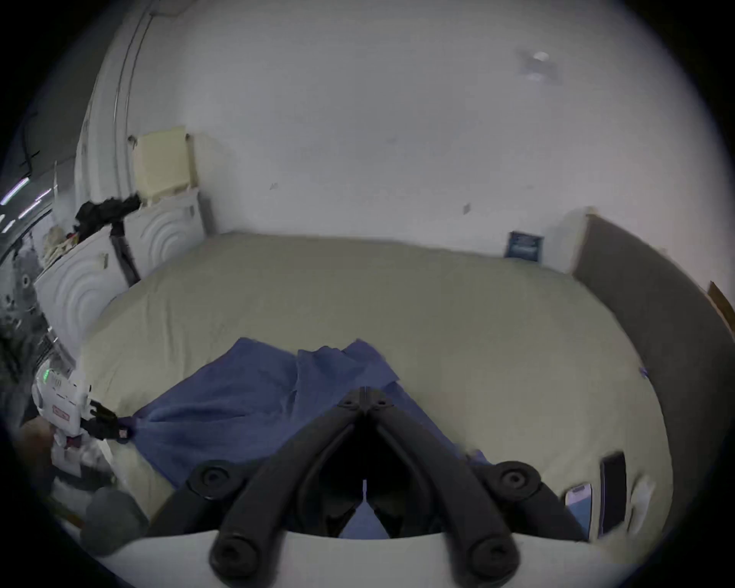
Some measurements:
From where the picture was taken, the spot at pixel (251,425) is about 0.27 metres away.
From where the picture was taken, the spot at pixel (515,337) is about 0.42 metres away.
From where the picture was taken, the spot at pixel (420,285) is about 0.62 metres away.
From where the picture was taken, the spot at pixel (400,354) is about 0.41 metres away.
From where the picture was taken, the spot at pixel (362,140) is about 0.80 metres away.
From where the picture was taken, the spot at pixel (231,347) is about 0.41 metres away.
